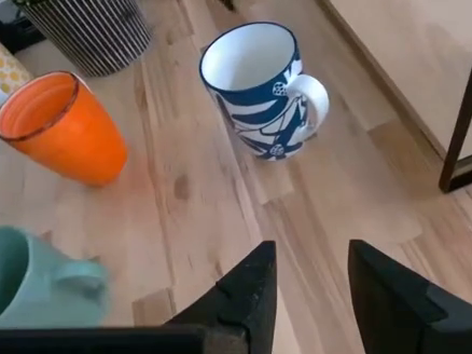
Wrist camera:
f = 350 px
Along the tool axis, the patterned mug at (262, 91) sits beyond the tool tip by 18 cm.
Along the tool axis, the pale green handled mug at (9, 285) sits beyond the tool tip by 15 cm.
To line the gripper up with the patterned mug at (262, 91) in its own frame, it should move 3 cm to the left and 4 cm up.
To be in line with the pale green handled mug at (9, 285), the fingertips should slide 25 cm to the left.
